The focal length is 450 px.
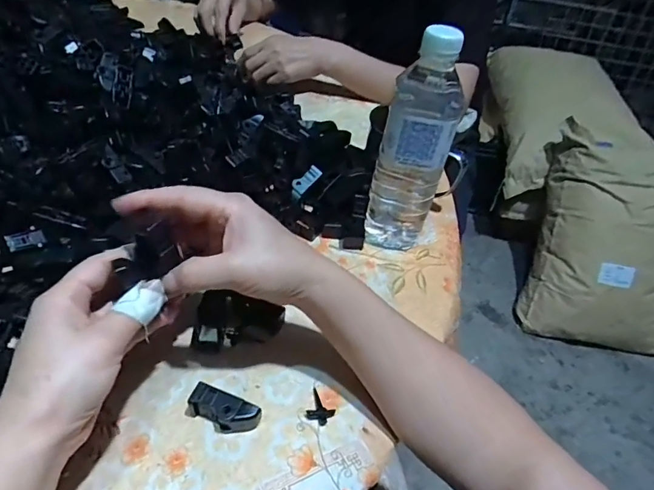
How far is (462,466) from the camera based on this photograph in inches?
12.25

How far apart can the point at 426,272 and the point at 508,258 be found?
1.383 metres

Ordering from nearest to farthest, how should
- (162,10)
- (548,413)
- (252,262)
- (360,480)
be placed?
(252,262) → (360,480) → (162,10) → (548,413)

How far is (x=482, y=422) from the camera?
31.2cm

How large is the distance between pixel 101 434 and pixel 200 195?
18.0 cm

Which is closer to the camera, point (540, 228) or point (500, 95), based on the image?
point (540, 228)

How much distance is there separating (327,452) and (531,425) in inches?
5.85

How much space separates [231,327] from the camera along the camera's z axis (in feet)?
1.248

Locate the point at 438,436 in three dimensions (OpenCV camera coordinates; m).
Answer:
(0.077, 0.133, 0.315)

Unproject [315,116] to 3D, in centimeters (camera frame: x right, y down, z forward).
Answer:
(-1.7, -18.9, 66.9)

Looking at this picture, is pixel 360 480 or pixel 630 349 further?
pixel 630 349

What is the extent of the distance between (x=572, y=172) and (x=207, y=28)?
118.8 centimetres

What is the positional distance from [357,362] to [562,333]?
1381 millimetres

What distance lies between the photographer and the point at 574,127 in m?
1.383

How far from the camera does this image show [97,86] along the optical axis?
0.473 meters

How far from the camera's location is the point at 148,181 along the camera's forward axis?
18.03 inches

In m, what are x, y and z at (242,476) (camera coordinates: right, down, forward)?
(-0.056, 0.154, 0.302)

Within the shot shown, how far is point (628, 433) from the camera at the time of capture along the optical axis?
4.087ft

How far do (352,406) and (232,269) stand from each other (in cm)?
15.1

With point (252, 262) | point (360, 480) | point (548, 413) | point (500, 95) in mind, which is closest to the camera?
point (252, 262)

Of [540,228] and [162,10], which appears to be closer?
[162,10]

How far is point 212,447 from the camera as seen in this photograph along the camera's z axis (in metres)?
0.313

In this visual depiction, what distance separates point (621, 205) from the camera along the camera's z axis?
134.4cm
